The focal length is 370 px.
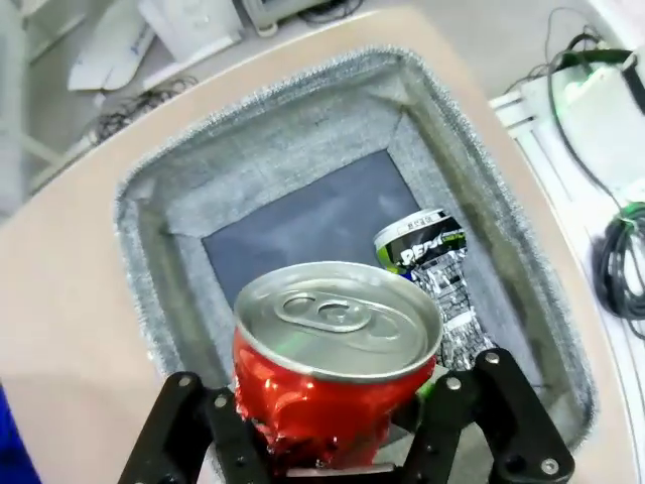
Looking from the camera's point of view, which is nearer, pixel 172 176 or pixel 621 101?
pixel 172 176

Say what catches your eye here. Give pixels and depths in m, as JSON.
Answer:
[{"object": "red can", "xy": [335, 347], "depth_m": 0.080}]

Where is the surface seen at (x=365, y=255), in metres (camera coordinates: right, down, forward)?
(0.031, 0.006, 0.263)

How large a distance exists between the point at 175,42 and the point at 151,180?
1267 millimetres

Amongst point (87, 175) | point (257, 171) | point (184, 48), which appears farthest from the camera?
point (184, 48)

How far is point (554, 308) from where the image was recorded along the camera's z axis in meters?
0.176

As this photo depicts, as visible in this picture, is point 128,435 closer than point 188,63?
Yes

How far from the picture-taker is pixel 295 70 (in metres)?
0.303

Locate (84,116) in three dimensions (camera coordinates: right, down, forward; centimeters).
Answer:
(-104.9, -57.6, 129.7)

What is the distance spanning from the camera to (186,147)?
0.221m

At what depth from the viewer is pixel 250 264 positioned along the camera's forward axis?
0.271m

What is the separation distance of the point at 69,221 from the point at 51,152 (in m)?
1.280

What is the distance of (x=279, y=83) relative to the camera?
0.685ft

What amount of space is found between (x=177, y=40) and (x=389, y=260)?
1365 millimetres

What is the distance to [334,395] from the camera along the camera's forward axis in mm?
73

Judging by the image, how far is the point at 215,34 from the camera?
4.036 feet

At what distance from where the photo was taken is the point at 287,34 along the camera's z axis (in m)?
1.247

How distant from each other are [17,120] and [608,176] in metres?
2.283
